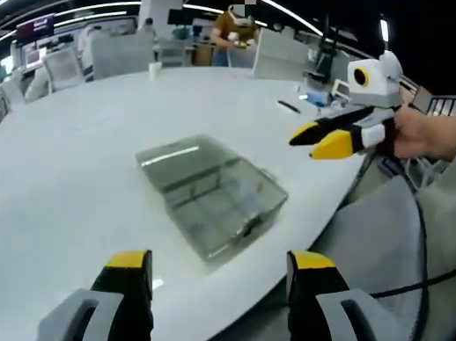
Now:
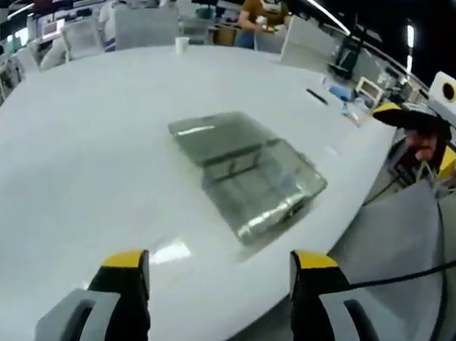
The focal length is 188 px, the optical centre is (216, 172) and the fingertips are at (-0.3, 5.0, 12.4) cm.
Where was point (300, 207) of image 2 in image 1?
[258, 222]
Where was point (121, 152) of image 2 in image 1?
[96, 183]
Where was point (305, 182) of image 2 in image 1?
[266, 197]
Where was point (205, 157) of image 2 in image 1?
[168, 183]
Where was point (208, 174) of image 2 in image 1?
[168, 199]
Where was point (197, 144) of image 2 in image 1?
[160, 171]
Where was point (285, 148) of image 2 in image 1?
[245, 166]
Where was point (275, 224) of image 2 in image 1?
[236, 240]
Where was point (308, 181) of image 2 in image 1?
[269, 196]
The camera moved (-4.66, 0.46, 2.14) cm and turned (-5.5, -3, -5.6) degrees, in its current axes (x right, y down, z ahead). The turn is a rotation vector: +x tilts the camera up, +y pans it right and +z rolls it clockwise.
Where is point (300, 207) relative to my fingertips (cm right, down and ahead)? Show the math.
Same point in image 1: (258, 222)
Lens distortion: too large to triangulate
Depth by eye ≈ 23.6 cm
Right of the camera ≈ 11.6 cm
Down from the camera ≈ 4.8 cm
Offset = (right, down, depth) - fingertips = (11.6, 4.8, 23.6) - (-0.3, 5.0, 12.4) = (11.9, -0.2, 11.2) cm
Between the fingers? no
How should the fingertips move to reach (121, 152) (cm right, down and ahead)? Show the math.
Same point in image 1: (96, 183)
Lens distortion: too large to triangulate
Depth by eye ≈ 28.9 cm
Right of the camera ≈ -16.0 cm
Down from the camera ≈ -3.5 cm
Offset = (right, down, depth) - fingertips = (-16.0, -3.5, 28.9) - (-0.3, 5.0, 12.4) = (-15.7, -8.5, 16.5) cm
Between the fingers? no
